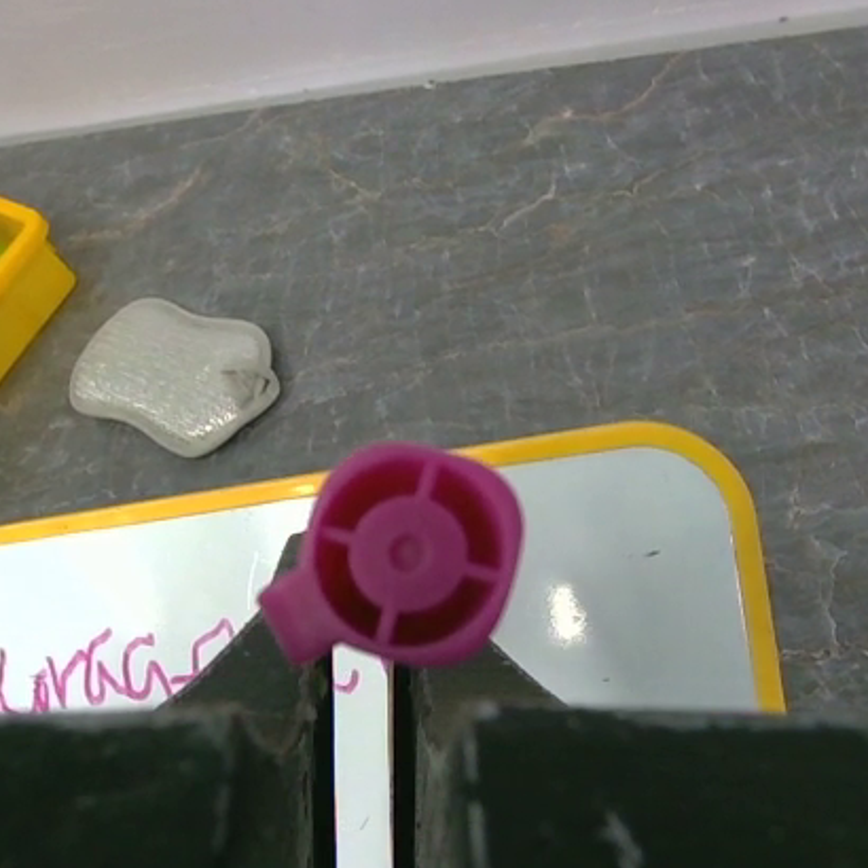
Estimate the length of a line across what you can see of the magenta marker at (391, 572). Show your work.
Physical size: about 1.7 cm
Edge pixels: (389, 661), (394, 443)
Size in the image = sqrt((394 - 389)^2 + (661 - 443)^2) = 218 px
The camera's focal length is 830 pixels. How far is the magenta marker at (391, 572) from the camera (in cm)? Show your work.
Depth = focal length * physical size / size in the image = 830 * 1.7 / 218 = 6.5 cm
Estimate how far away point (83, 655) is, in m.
0.254
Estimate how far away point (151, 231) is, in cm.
61.3
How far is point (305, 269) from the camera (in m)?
0.533
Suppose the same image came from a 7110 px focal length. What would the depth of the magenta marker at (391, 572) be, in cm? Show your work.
Depth = focal length * physical size / size in the image = 7110 * 1.7 / 218 = 55.4 cm
